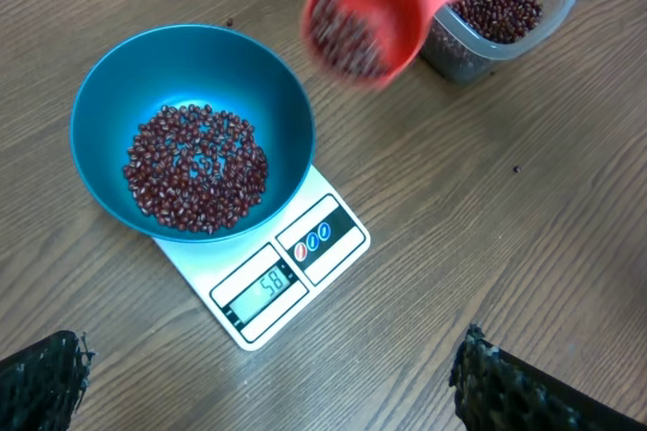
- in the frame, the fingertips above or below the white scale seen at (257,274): below
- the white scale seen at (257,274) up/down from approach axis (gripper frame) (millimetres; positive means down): 116
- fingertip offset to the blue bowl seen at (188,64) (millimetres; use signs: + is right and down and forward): (-69, -45, 265)
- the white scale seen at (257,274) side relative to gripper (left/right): left
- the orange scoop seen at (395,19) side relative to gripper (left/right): right
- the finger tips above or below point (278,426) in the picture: above
